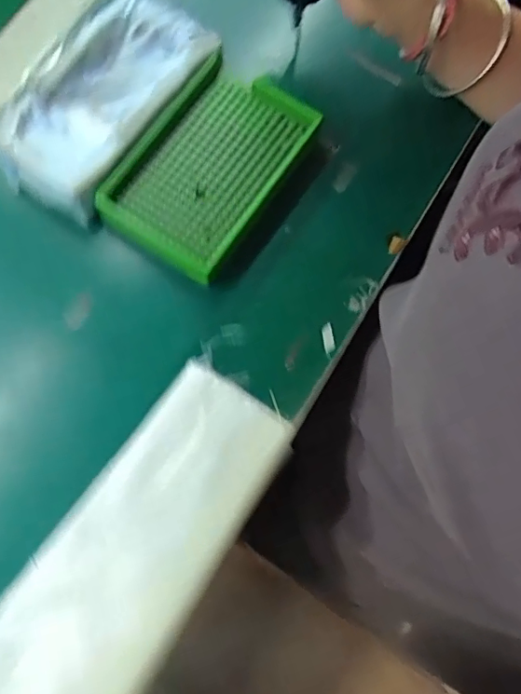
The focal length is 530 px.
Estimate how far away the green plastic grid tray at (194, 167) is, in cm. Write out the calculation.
Endpoints: (267, 79), (144, 251)
Actual size ~ 14.5 cm
Apparent size = sqrt((267 - 144)**2 + (251 - 79)**2) = 211 px
Depth = focal length * actual size / apparent size = 530 * 14.5 / 211 = 36.4 cm
